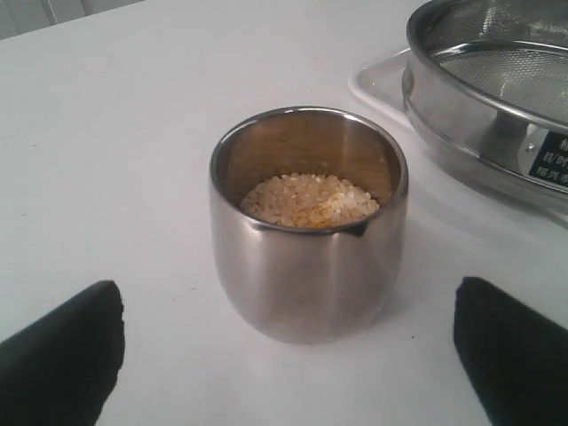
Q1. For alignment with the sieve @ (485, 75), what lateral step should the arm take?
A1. Right 146 millimetres.

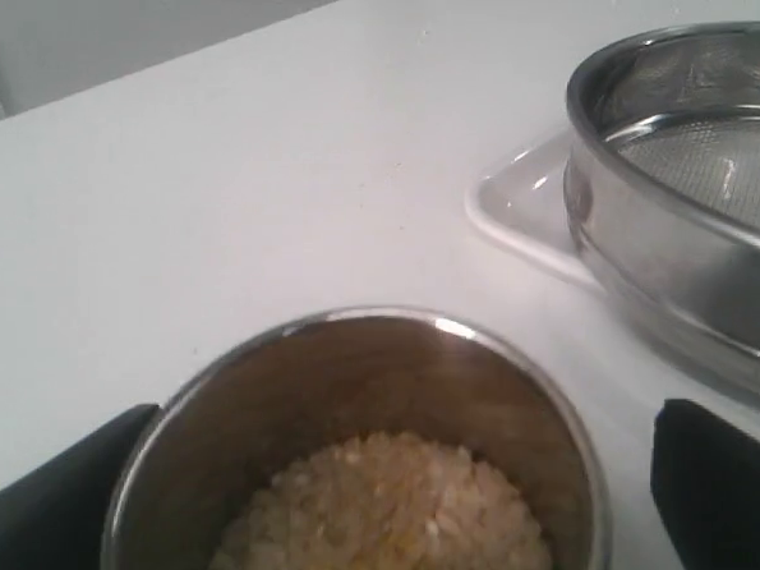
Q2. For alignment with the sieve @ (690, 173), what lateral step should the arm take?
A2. Right 122 millimetres.

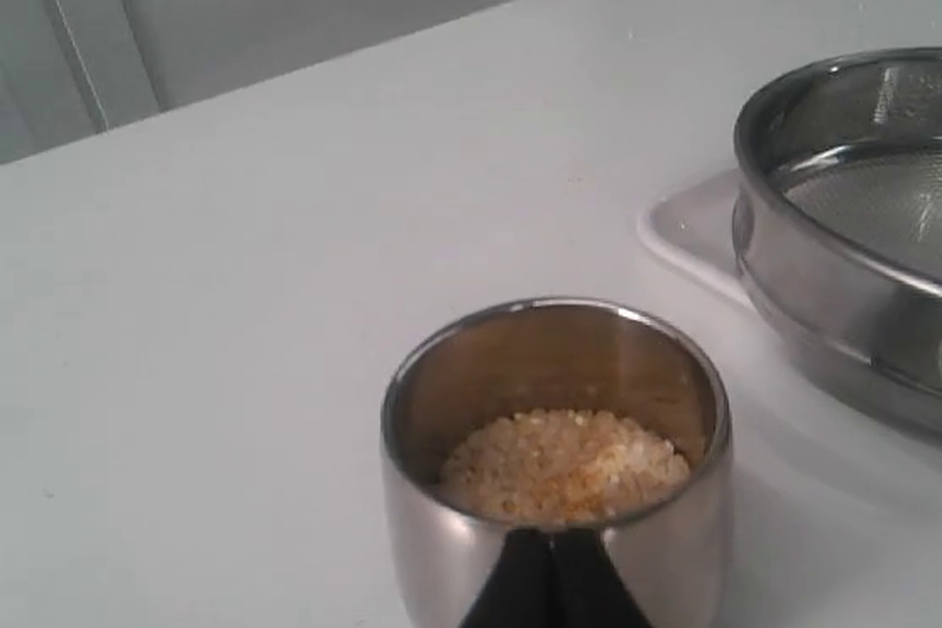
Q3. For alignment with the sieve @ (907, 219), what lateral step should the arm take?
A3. Right 143 millimetres.

